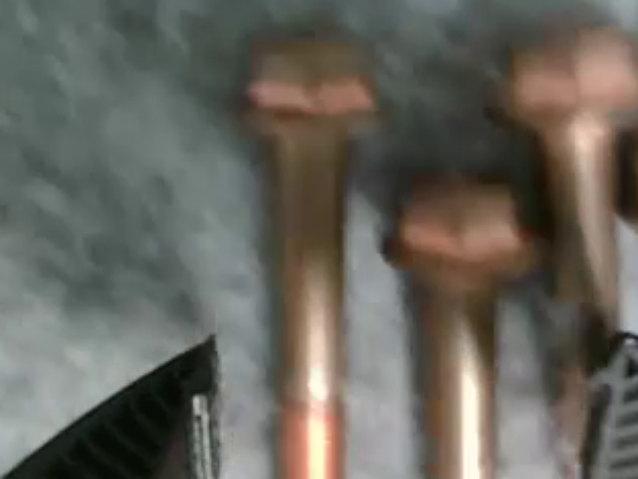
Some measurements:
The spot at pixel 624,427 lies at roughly 4.1 in from the camera.
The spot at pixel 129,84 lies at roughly 4.6 in from the camera.
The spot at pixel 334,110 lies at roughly 4.5 in from the camera.
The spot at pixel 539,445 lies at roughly 5.4 in from the camera.
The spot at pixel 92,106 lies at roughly 4.6 in from the camera.
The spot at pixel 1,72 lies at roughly 4.4 in from the camera.
